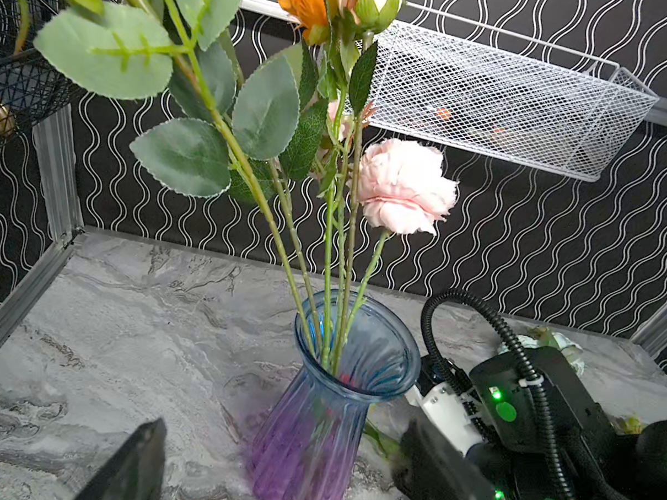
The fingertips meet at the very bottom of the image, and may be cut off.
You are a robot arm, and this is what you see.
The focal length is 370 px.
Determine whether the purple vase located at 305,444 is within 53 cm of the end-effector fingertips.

Yes

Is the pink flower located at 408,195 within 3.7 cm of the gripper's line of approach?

No

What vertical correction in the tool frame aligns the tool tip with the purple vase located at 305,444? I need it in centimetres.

Down: 19.1 cm

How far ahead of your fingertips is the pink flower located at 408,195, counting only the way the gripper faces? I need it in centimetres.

18.6 cm

